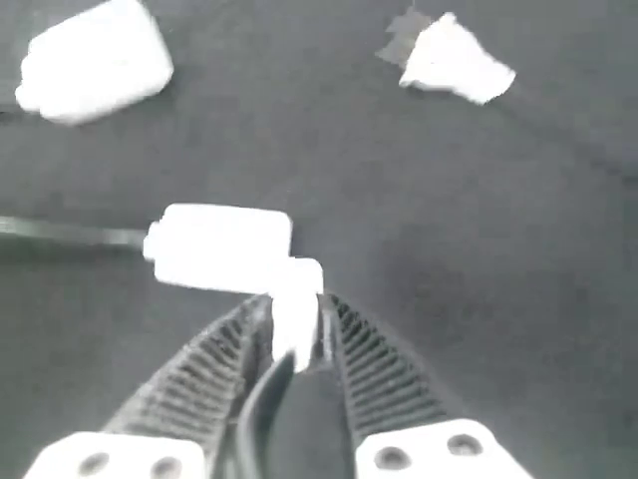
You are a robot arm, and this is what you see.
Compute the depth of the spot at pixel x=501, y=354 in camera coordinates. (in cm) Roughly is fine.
It's about 20 centimetres away.
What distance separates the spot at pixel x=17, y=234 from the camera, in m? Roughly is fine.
Estimated at 0.19 metres.
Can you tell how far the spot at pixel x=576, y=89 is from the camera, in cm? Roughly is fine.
It's about 20 centimetres away.
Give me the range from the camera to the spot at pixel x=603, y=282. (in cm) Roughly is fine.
Its depth is about 20 centimetres.
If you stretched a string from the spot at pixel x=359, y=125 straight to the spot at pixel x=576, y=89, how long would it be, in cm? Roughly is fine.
Best guess: 10 centimetres.
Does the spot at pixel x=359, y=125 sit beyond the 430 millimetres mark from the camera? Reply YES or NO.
NO
